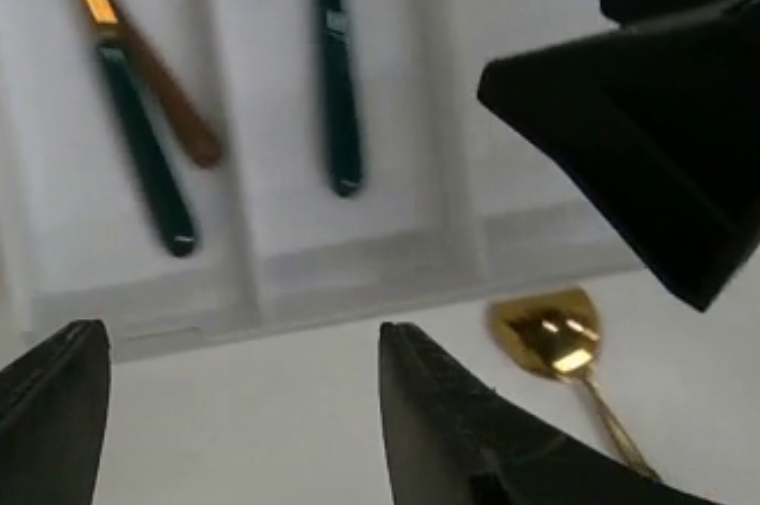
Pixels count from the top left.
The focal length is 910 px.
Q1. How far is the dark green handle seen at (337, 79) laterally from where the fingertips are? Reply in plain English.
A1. Measured sideways from the fingers, the position of the dark green handle seen at (337, 79) is 30 millimetres to the right.

